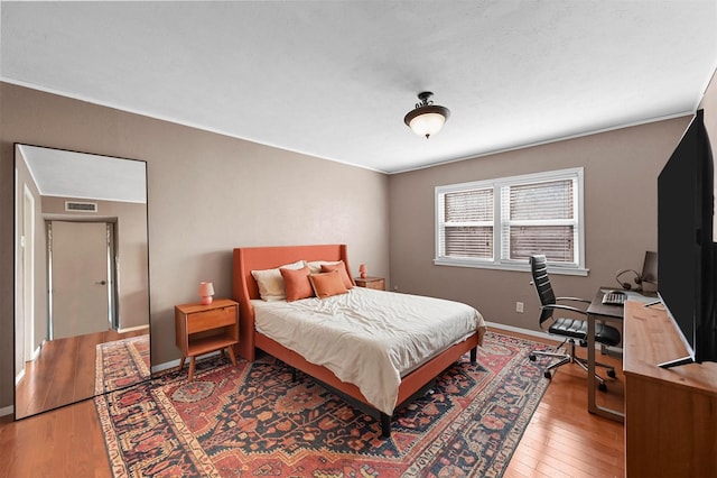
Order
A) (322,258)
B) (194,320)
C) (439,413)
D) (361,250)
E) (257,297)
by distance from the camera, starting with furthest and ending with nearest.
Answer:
(361,250) → (322,258) → (257,297) → (194,320) → (439,413)

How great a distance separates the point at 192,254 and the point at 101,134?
4.41 feet

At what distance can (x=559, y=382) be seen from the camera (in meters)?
2.68

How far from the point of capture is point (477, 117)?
3.01 meters

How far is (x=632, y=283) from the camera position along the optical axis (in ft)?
10.5

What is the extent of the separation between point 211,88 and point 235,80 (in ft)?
0.91

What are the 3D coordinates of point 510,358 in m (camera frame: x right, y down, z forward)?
(1.65, 1.30, 3.17)

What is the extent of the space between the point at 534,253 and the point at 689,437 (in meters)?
3.16

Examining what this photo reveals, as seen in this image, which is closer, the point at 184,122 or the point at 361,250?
the point at 184,122

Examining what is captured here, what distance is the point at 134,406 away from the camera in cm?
234

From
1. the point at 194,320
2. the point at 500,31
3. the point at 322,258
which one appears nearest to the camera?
the point at 500,31

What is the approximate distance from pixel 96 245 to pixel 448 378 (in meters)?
3.51

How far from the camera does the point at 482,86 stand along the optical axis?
2.41 meters

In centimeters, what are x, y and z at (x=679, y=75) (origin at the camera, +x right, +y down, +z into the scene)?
(249, -126, 226)

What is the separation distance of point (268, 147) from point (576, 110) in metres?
3.48

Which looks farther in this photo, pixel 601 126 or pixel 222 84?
pixel 601 126

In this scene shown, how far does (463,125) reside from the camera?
3.21 meters

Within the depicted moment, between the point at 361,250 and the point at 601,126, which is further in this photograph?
the point at 361,250

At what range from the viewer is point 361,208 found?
5105 millimetres

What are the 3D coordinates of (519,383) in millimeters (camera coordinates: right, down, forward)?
(1472, 1318, 2664)

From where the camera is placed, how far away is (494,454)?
1.82m

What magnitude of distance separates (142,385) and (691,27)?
4.84 meters

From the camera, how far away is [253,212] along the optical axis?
371cm
